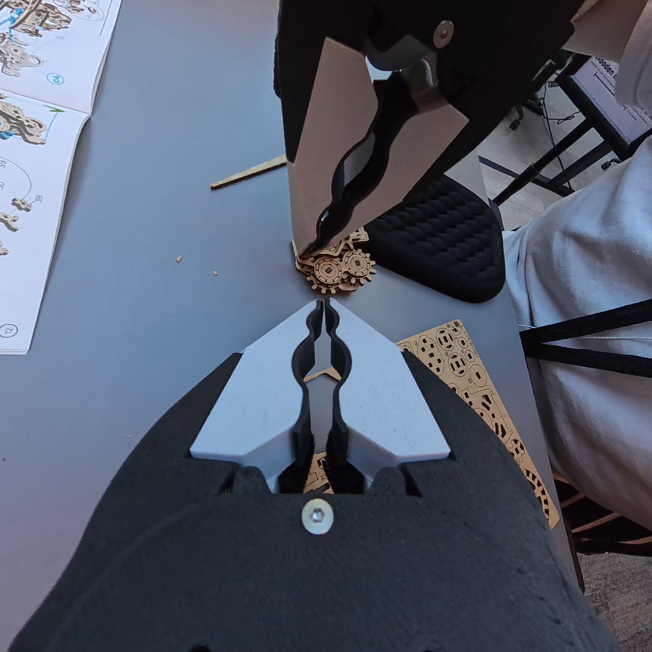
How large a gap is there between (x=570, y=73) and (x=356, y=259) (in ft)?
2.710

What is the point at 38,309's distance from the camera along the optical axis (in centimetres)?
13.1

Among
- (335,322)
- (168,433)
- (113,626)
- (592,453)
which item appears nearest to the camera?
(113,626)

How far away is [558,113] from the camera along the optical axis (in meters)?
2.526

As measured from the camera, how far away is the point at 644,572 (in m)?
1.209

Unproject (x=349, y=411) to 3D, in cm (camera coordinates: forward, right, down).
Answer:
(7.5, 0.7, 2.3)

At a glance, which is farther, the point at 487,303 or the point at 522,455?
the point at 487,303

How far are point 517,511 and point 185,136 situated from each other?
0.258 meters

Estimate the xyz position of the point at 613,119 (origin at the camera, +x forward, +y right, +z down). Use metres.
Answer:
(0.582, 0.612, -0.439)

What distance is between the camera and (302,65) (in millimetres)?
89

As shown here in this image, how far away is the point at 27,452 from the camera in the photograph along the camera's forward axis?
0.114m

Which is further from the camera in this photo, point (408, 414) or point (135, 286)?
point (135, 286)

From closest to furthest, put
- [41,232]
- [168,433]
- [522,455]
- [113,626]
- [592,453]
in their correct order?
[113,626], [168,433], [41,232], [522,455], [592,453]

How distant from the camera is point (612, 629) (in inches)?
41.38

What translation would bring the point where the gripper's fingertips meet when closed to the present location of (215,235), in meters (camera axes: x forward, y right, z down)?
(0.025, -0.071, -0.044)

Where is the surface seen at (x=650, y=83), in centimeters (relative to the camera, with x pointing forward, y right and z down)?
(22.2, 26.4, -19.8)

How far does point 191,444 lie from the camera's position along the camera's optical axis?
67 millimetres

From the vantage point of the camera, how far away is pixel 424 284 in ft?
0.769

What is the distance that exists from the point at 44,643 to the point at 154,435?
0.035m

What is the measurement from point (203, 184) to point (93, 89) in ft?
0.286

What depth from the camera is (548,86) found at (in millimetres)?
2541

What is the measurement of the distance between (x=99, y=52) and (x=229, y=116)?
0.086m

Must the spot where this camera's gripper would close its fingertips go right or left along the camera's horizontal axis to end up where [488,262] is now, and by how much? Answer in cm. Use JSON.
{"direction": "right", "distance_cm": 14.9}

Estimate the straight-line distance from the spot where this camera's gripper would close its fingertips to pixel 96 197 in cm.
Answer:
14.4

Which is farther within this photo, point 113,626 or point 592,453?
point 592,453

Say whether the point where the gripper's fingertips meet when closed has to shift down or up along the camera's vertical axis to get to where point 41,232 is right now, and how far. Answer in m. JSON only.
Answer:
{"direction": "up", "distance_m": 0.033}

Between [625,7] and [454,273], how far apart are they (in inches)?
9.49
